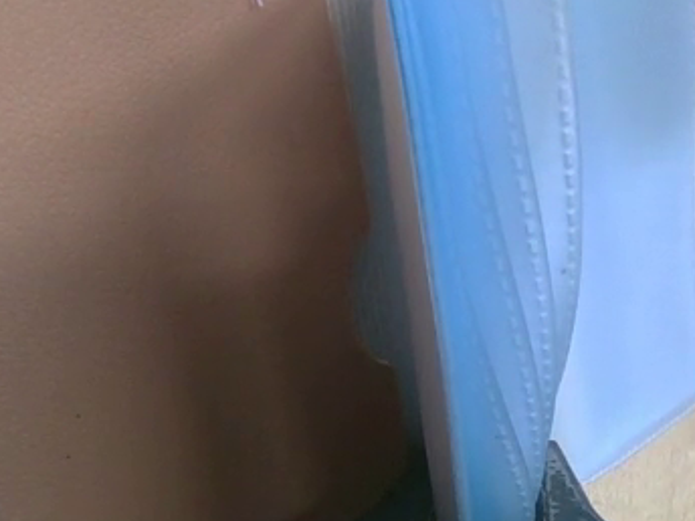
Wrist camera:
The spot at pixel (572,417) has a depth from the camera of 6 inches.
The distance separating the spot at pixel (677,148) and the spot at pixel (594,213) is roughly 1 inch.
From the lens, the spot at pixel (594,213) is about 6 inches away.
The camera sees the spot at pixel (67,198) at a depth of 4 inches.
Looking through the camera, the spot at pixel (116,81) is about 4 inches away.
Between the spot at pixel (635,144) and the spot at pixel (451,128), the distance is 3 inches.
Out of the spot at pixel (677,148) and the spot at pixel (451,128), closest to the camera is the spot at pixel (451,128).
